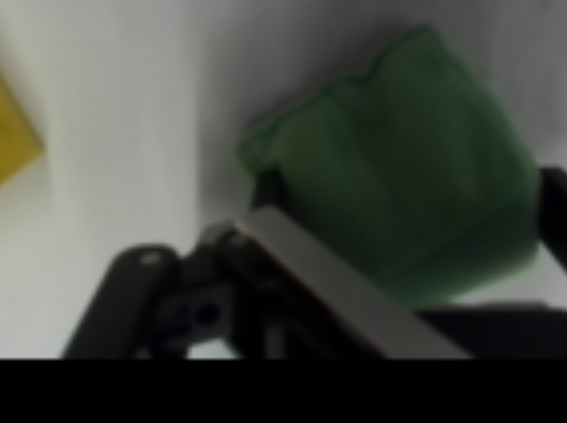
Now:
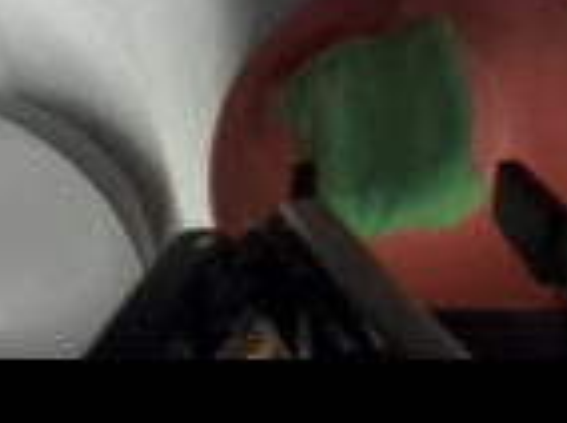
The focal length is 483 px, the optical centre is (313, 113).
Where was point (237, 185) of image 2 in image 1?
out of view
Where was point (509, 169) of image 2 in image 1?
on the gripper
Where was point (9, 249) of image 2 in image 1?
out of view
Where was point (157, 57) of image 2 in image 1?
out of view
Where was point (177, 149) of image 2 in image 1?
out of view
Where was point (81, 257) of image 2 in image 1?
out of view
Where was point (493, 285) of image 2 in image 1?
out of view
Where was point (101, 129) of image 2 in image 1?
out of view
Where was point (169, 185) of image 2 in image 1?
out of view
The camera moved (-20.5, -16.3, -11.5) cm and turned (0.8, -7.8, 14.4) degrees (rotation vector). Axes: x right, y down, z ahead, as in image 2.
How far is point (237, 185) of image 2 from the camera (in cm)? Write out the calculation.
Same point in image 1: out of view, so can't triangulate
Depth ≈ 19.9 cm
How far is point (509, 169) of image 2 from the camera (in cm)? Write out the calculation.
Same point in image 1: it moves with the camera, so can't triangulate
Depth ≈ 14.5 cm
